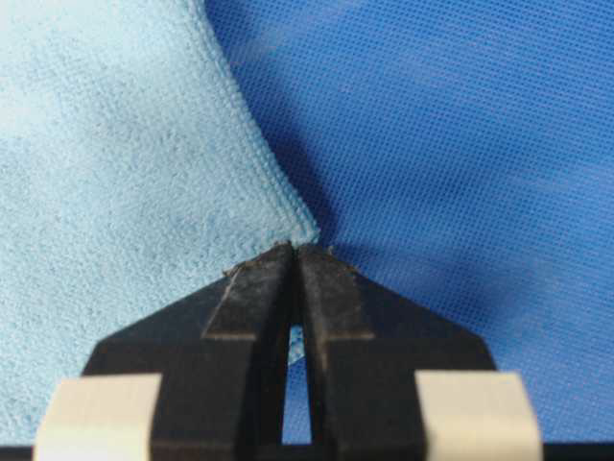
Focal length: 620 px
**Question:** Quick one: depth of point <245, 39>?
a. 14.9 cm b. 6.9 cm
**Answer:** a

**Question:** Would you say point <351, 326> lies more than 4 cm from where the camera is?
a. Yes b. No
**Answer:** a

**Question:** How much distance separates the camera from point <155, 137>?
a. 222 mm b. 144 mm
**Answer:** b

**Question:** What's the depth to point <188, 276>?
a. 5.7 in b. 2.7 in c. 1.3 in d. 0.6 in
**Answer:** a

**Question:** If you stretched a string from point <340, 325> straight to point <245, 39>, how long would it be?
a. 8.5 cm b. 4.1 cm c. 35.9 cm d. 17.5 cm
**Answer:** a

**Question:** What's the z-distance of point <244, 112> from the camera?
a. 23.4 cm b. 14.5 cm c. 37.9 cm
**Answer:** b

